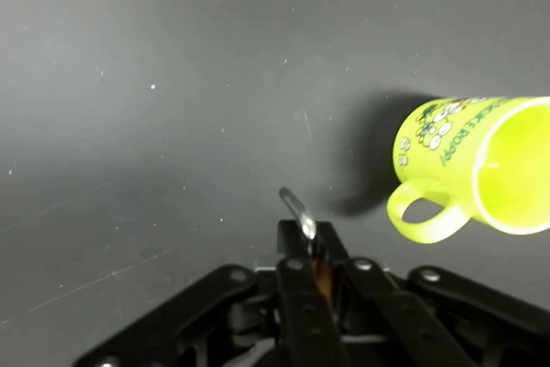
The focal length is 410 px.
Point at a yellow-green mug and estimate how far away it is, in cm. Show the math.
Position in the image: (504, 187)
Edge pixels: (486, 97), (487, 224)
Size in pixels = sqrt((487 - 486)^2 + (224 - 97)^2) = 127 px
True size: about 8.2 cm
Distance from the camera = focal length * true size / size in pixels = 410 * 8.2 / 127 = 26.5 cm
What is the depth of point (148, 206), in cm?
32.0
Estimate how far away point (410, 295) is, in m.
0.104
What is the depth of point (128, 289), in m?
0.335
